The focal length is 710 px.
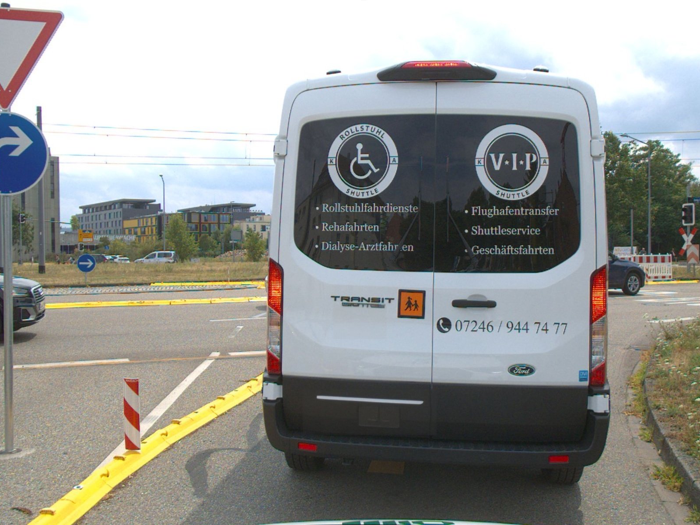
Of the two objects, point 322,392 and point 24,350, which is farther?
point 24,350

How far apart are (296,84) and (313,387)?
1648mm

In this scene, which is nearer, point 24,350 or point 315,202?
point 315,202

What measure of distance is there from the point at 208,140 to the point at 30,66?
32947 mm

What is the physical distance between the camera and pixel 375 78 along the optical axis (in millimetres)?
3952

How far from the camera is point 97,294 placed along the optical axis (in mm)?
21449

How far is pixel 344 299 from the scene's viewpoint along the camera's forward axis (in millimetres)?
3909

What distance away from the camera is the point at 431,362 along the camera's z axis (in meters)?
3.81

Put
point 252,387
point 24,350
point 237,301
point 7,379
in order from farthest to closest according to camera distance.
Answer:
point 237,301 → point 24,350 → point 7,379 → point 252,387

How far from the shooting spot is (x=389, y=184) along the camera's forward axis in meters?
3.90

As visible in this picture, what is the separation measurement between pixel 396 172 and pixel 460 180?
0.35 metres

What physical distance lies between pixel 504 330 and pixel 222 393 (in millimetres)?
4379

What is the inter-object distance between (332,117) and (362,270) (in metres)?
0.83

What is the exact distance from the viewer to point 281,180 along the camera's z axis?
3986 mm

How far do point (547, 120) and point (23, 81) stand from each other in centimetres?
386

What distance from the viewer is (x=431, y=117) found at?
12.7ft

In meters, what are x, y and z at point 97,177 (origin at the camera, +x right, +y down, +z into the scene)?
(-1.93, -0.62, 5.43)

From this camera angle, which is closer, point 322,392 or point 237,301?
point 322,392

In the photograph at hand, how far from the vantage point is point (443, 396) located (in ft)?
12.4

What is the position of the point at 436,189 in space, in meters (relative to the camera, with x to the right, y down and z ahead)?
(0.47, -0.38, 3.84)

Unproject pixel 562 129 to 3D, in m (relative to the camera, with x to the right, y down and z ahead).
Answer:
(1.17, -0.69, 3.85)

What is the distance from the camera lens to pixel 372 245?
382 centimetres

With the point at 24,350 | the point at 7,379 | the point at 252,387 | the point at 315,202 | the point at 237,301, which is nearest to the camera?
the point at 315,202
